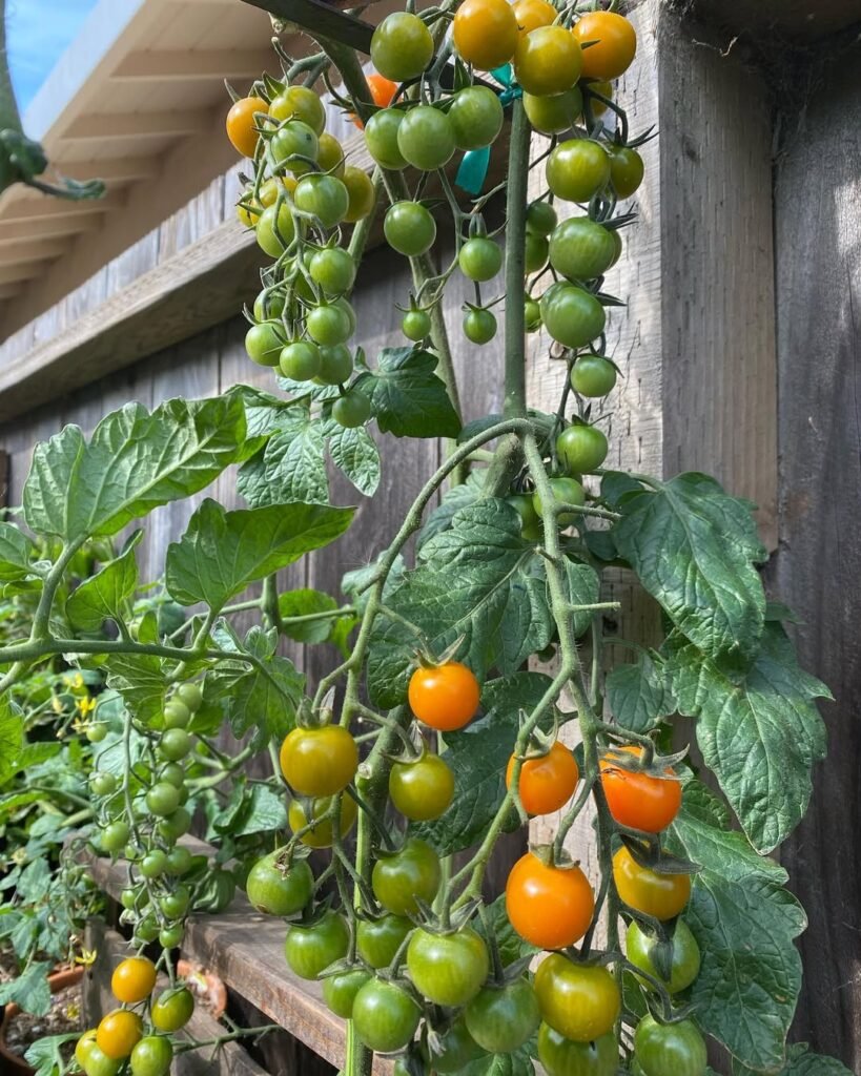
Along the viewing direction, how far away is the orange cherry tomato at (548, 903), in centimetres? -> It's roughly 27.9 centimetres from the lens.
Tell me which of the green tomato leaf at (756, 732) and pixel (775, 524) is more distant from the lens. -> That's pixel (775, 524).
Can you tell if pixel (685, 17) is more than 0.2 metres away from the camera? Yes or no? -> Yes.
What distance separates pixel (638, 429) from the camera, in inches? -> The depth is 19.0 inches.
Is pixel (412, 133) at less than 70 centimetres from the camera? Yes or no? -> Yes.
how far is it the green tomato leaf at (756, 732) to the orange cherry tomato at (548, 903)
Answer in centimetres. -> Around 13.3 centimetres.
